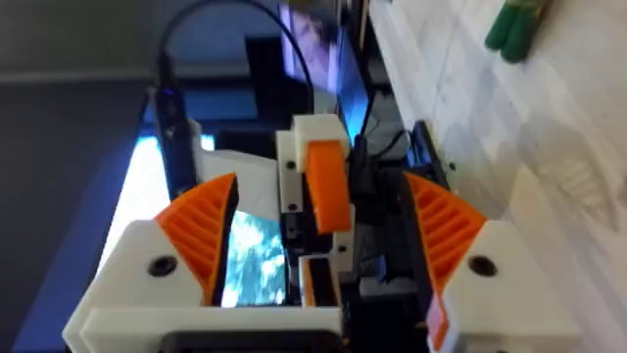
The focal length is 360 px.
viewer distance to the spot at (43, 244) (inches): 96.5
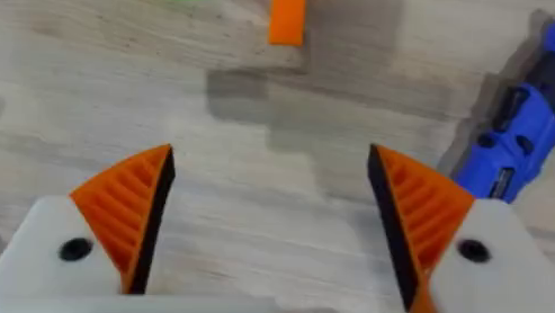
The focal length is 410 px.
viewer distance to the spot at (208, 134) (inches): 13.8
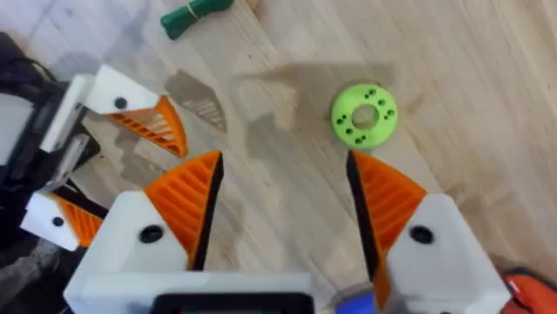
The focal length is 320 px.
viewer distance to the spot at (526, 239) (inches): 19.4
